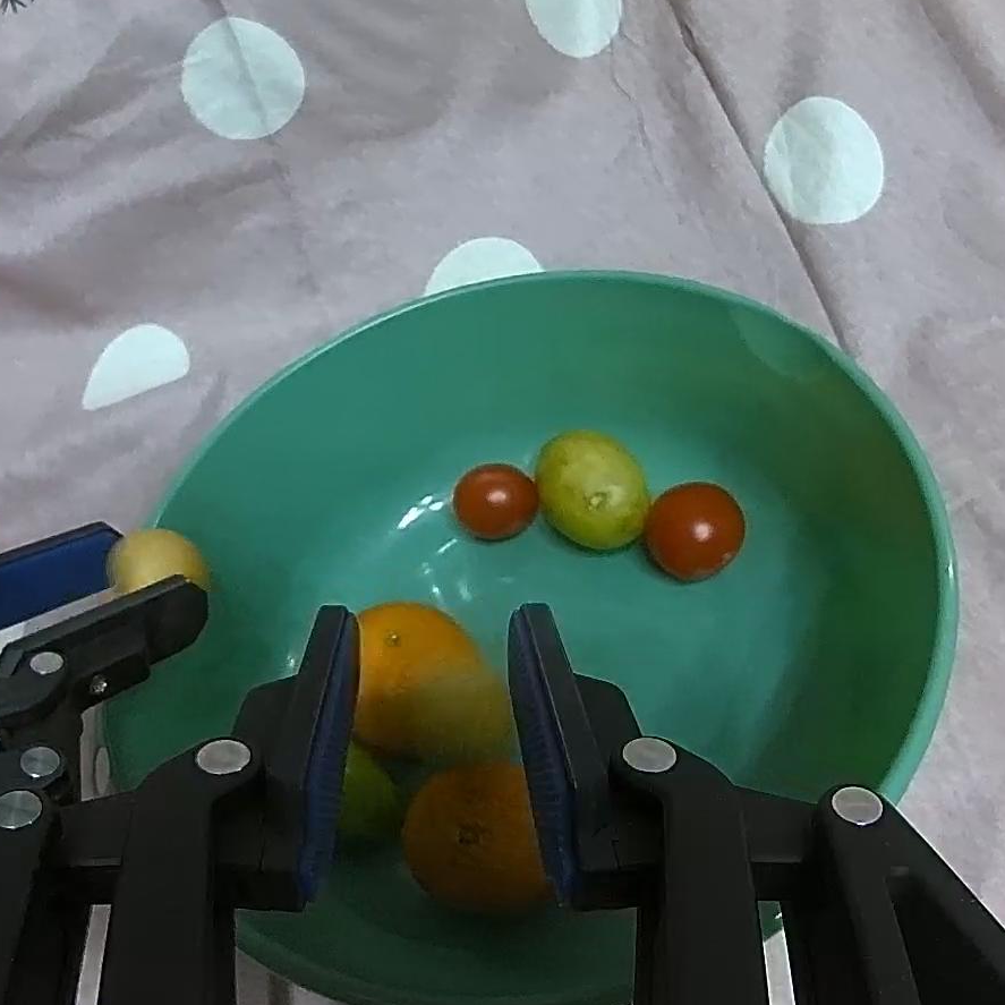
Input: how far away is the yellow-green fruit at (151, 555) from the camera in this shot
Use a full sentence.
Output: From the viewpoint of this photo, the yellow-green fruit at (151, 555) is 16.5 centimetres away.
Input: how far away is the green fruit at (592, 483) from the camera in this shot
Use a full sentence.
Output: From the viewpoint of this photo, the green fruit at (592, 483) is 21.8 centimetres away.
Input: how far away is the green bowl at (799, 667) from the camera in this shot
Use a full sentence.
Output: From the viewpoint of this photo, the green bowl at (799, 667) is 17.7 centimetres away.
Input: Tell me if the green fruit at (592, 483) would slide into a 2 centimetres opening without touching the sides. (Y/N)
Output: N
